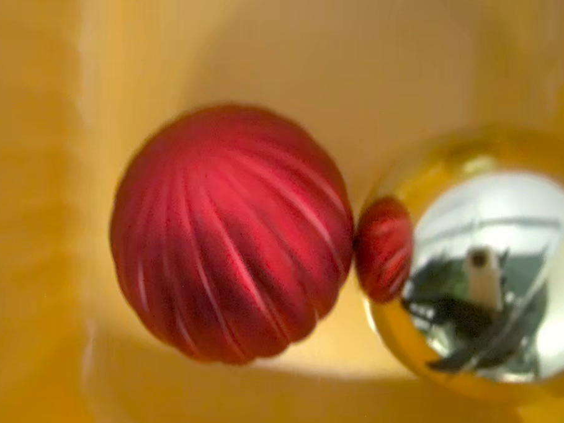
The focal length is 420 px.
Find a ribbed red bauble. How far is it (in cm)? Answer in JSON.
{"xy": [232, 234], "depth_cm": 8.4}
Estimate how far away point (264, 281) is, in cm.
8.6
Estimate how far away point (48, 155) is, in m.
0.127
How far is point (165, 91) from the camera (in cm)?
13.4
